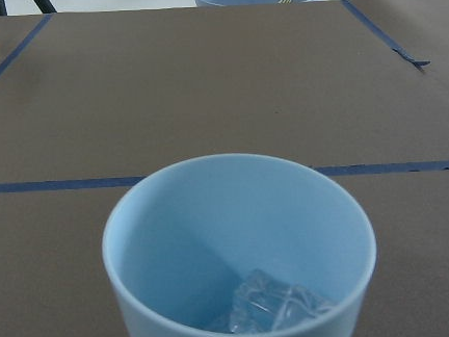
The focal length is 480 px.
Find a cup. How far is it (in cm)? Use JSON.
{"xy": [210, 219], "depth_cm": 18.8}
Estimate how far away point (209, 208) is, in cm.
18.6
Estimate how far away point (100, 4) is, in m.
1.083
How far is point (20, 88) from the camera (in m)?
0.441
